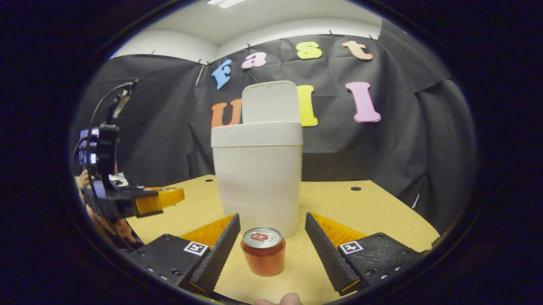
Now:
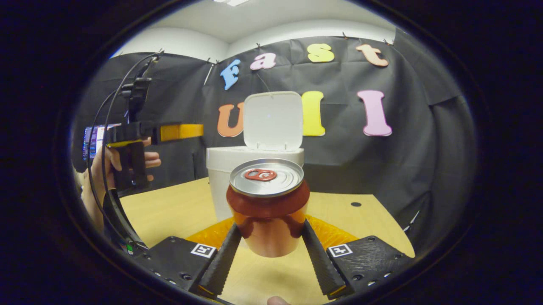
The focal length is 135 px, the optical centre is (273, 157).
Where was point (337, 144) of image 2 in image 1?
[330, 132]
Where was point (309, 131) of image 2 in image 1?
[303, 121]
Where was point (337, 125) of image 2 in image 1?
[328, 114]
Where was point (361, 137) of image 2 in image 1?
[352, 125]
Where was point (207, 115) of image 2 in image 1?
[200, 114]
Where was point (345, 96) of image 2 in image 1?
[334, 88]
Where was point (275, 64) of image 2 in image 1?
[266, 62]
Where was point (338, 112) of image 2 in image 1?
[328, 103]
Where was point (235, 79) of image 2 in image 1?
[227, 78]
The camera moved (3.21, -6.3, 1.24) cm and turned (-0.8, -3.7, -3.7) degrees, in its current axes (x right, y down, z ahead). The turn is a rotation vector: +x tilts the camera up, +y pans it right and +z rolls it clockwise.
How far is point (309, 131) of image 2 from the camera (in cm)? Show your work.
In image 1: (303, 121)
Lens distortion: too large to triangulate
Depth ≈ 72.1 cm
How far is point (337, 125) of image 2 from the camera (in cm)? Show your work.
In image 1: (328, 114)
Lens distortion: too large to triangulate
Depth ≈ 64.8 cm
